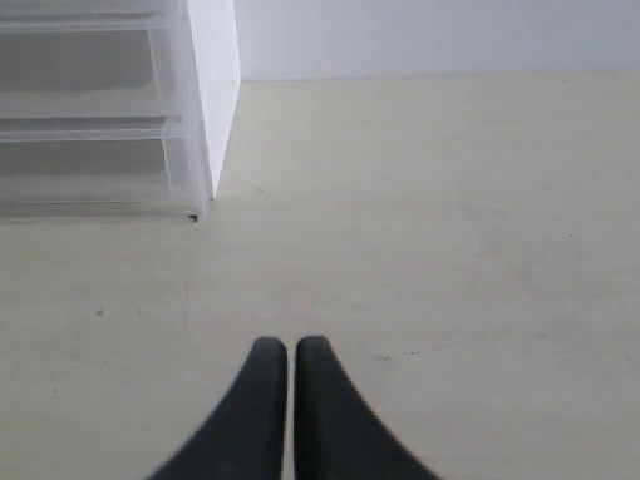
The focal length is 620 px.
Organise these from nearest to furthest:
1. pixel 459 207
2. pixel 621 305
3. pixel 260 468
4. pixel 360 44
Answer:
pixel 260 468, pixel 621 305, pixel 459 207, pixel 360 44

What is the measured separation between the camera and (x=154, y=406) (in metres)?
0.33

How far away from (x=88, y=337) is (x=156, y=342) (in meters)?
0.04

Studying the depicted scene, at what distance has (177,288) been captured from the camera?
0.41 m

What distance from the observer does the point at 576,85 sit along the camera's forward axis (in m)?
0.64

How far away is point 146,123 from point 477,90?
1.183 feet

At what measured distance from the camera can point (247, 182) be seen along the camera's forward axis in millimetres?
508

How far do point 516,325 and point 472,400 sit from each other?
0.07 meters

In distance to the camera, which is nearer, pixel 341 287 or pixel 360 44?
pixel 341 287

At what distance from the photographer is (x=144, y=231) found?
456mm

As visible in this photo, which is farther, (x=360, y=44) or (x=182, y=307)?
(x=360, y=44)

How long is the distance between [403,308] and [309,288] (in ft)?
0.20

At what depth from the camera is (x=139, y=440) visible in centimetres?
31.3

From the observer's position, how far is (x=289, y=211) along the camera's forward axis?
472 mm

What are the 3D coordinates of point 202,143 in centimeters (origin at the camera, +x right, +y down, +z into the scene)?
(-8.5, -7.0, 44.5)

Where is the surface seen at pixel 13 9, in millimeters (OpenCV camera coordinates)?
(-194, -146, 382)

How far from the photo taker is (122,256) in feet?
1.42

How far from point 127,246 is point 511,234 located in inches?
10.76

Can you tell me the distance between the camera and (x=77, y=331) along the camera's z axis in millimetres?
375

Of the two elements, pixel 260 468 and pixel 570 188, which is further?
pixel 570 188

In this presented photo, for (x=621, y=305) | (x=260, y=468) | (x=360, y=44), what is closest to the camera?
(x=260, y=468)

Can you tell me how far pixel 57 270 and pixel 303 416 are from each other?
14.76 inches

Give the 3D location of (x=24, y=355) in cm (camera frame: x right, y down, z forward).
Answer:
(-17.3, 6.7, 36.1)
